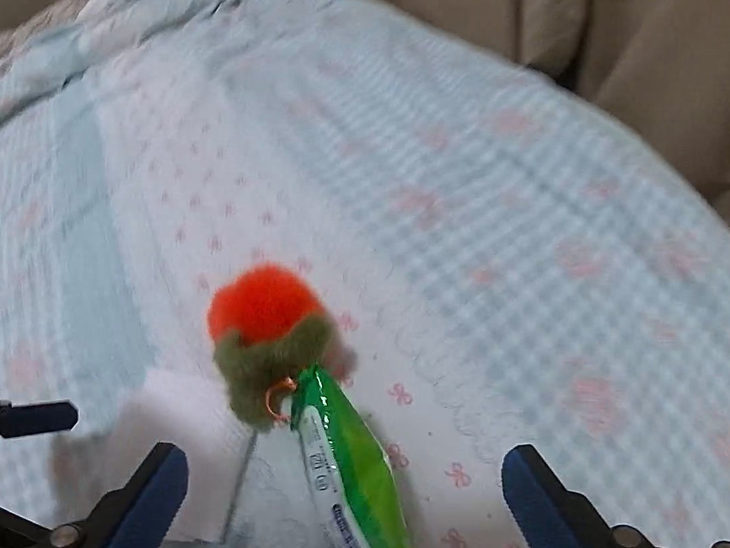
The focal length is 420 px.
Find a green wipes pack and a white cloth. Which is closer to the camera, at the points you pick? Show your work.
Green wipes pack: at (353, 491), depth ~ 16.3 cm
White cloth: at (185, 411), depth ~ 24.7 cm
Depths: 16.3 < 24.7
Answer: green wipes pack
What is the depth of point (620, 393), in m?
0.23
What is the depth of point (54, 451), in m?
0.23
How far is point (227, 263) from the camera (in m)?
0.31
